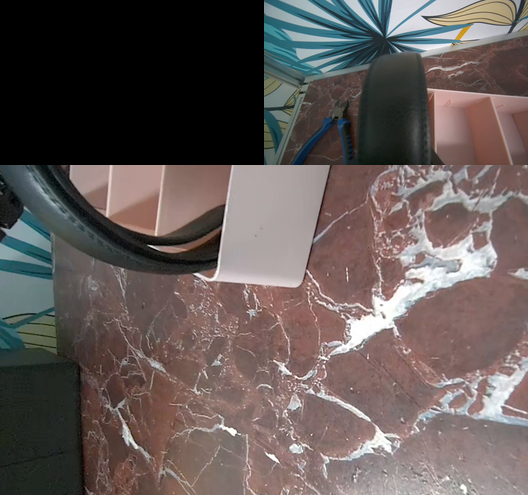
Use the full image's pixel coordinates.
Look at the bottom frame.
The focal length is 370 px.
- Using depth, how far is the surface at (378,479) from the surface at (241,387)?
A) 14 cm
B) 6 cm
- A
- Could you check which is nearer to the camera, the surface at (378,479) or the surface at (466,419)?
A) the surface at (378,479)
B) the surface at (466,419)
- B
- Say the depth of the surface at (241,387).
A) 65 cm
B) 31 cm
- B
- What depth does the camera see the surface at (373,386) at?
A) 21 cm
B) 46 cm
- A
